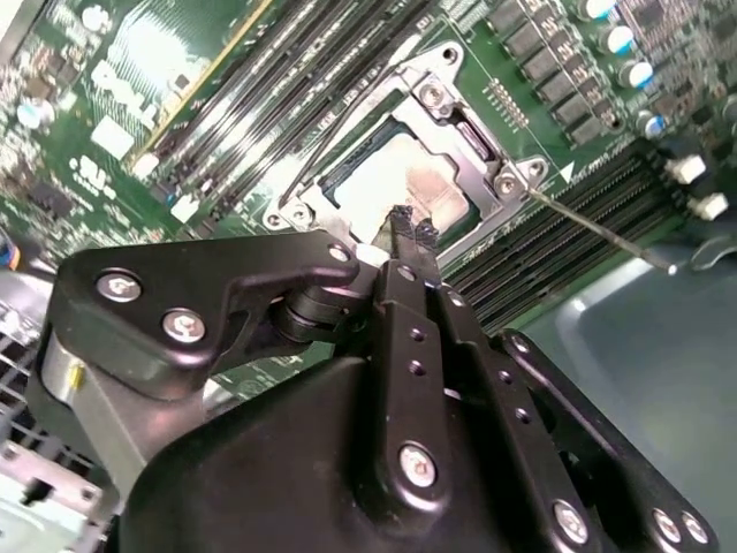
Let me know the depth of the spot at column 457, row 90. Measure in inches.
6.5 inches
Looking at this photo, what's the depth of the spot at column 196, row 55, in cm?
16.3 centimetres
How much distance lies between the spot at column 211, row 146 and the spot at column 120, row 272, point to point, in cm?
11.4 centimetres
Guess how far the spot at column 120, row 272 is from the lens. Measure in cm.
7.4 centimetres
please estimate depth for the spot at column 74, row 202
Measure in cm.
19.3 centimetres
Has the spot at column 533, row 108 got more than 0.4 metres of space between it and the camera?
no
